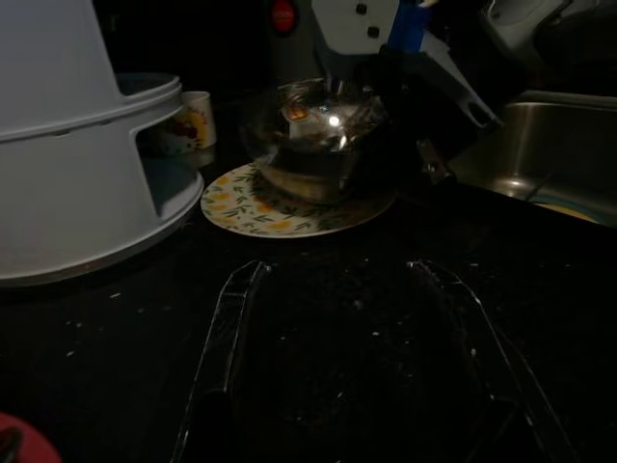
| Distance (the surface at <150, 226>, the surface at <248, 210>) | 8.9 cm |
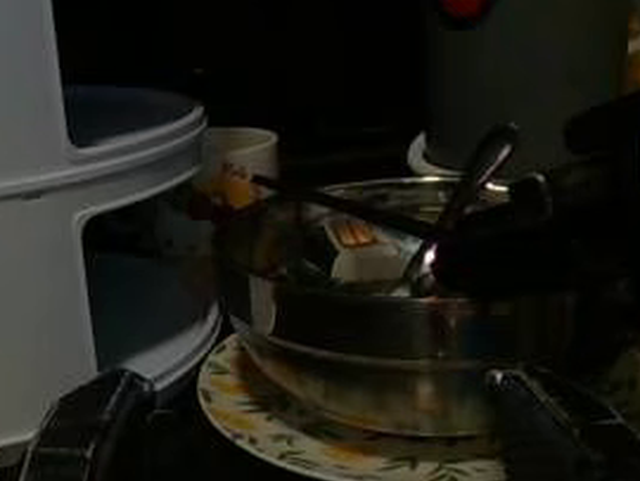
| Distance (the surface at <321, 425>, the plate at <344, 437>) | 1.4 cm |
